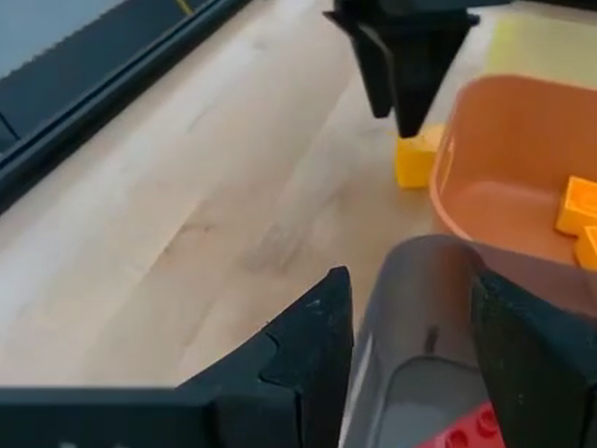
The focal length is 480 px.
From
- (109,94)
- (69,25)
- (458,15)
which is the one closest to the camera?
(458,15)

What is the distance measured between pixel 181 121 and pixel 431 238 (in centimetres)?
26.3

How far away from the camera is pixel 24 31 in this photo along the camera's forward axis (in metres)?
2.408

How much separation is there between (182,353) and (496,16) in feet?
1.580

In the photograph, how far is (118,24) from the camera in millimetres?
2433

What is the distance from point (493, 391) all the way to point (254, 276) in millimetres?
202

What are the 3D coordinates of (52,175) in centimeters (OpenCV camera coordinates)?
(-16.7, -3.3, 35.1)

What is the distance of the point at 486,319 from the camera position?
89 millimetres

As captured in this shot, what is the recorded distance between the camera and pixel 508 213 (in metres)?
0.295

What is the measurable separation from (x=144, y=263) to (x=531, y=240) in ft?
0.770

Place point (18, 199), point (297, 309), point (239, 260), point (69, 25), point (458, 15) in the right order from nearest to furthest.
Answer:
point (297, 309)
point (458, 15)
point (239, 260)
point (18, 199)
point (69, 25)

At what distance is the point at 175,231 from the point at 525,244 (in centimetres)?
21.8

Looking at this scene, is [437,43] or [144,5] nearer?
[437,43]

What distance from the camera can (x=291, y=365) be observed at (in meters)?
0.065

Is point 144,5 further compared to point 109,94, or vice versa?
point 144,5

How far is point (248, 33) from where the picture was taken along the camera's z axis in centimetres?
48.9

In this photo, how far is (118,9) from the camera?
256.0cm

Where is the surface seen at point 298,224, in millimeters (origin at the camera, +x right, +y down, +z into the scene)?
(1, 0, 307)

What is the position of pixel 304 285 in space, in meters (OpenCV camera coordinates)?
(0.004, 0.035, 0.274)

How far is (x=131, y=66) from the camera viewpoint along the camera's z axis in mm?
415

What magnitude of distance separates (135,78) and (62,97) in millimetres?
1807

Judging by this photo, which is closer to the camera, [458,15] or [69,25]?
[458,15]

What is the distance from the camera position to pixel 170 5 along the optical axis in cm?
257.2
